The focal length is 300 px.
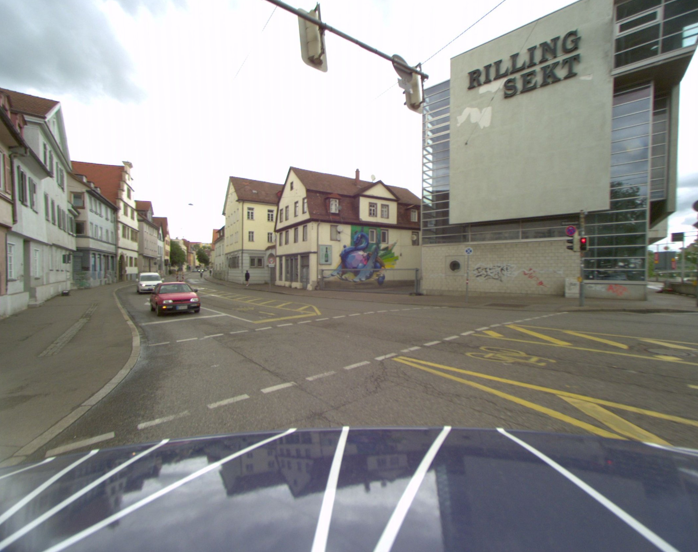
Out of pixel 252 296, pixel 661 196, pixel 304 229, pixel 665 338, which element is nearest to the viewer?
pixel 665 338

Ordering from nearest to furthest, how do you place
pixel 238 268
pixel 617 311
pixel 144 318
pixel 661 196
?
pixel 617 311, pixel 144 318, pixel 661 196, pixel 238 268

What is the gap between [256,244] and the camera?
1565 inches

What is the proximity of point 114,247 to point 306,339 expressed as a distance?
40.9 m

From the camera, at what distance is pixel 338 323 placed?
10.0 metres

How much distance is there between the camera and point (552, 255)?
56.8ft

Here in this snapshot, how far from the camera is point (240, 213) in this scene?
3971 cm

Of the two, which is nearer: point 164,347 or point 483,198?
point 164,347

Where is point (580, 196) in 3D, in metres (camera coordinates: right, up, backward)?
(11.99, 4.09, -15.63)

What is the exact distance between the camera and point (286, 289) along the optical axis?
3063cm

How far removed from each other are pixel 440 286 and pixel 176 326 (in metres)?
16.7

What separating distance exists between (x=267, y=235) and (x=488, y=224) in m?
29.0

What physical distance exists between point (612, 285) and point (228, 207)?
152 feet

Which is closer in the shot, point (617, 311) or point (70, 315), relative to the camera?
point (617, 311)

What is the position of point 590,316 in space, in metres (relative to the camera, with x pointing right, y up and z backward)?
(9.05, -1.53, -11.35)

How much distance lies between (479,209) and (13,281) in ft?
79.5

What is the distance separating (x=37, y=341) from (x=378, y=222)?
27.4 meters

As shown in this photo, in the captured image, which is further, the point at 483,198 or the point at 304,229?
the point at 304,229

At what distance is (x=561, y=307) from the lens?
13433mm

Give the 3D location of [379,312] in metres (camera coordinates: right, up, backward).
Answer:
(1.28, -1.55, -12.69)

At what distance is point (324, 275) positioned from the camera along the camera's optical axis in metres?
29.0

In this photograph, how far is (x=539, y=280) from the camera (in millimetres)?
17774

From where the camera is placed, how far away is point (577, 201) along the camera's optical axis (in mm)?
15701
